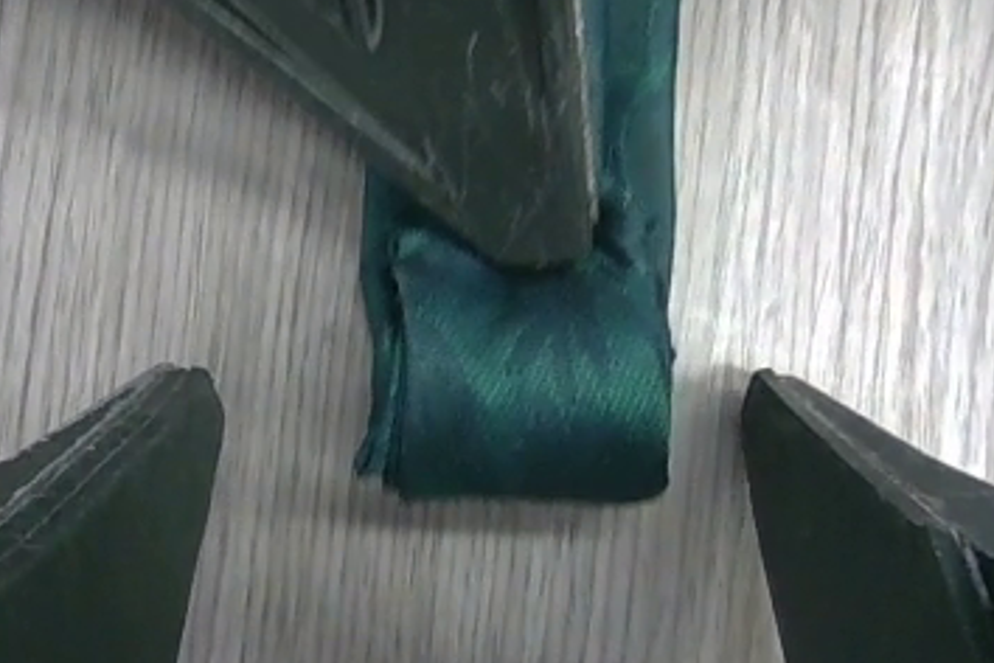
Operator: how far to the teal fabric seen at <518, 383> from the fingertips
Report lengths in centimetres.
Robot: Around 1.3 cm, I'd say.
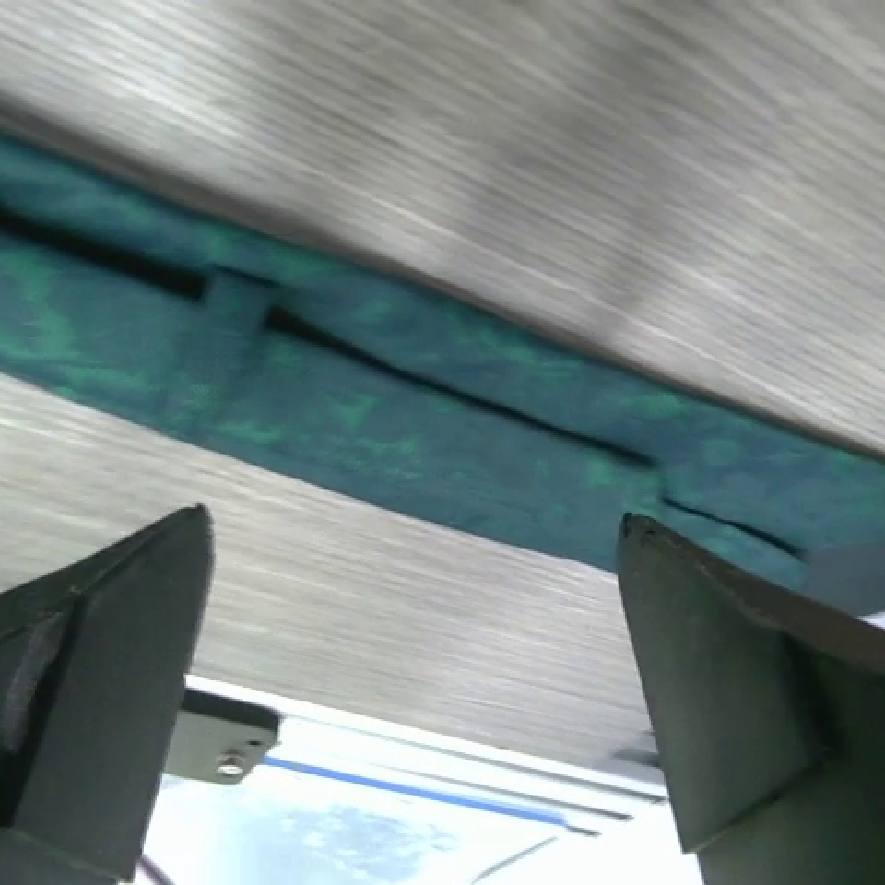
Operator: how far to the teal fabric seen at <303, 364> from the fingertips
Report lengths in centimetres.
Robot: Around 5.2 cm, I'd say.
